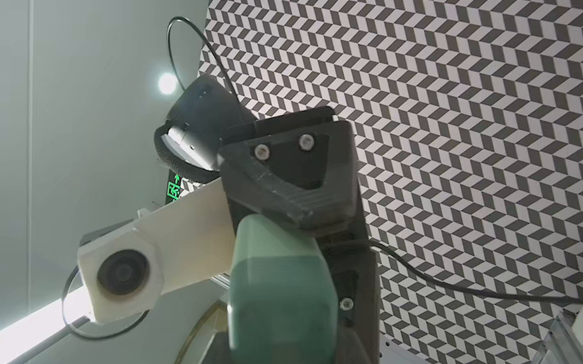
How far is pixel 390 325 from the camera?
0.79m

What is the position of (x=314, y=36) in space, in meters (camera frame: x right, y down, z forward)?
(0.049, -0.293, 0.677)

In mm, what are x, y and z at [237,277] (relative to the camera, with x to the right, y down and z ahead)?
(-14, 23, 85)

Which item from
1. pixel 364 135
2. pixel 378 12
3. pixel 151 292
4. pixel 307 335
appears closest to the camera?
pixel 307 335

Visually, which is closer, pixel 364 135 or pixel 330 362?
pixel 330 362

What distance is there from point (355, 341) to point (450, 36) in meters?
0.64

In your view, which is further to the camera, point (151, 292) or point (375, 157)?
point (375, 157)

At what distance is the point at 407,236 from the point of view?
0.72 meters

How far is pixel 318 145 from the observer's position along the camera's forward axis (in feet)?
0.54

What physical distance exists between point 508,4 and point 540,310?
51.7 centimetres

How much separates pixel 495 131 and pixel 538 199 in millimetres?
132

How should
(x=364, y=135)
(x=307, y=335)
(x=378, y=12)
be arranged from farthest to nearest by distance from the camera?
(x=364, y=135) → (x=378, y=12) → (x=307, y=335)

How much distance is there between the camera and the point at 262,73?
74.3cm

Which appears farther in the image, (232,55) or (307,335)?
(232,55)

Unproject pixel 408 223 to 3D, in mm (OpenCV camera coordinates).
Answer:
(241, 78, 713)

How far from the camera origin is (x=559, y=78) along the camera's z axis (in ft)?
1.82

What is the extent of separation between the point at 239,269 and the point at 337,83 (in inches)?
25.45

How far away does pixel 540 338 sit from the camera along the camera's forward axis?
2.219 feet

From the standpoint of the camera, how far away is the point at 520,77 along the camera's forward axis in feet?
1.88

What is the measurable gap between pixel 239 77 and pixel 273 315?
753mm

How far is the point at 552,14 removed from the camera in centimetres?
53.6

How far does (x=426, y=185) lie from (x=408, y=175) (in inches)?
1.42

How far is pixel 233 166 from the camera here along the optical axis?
0.14 metres
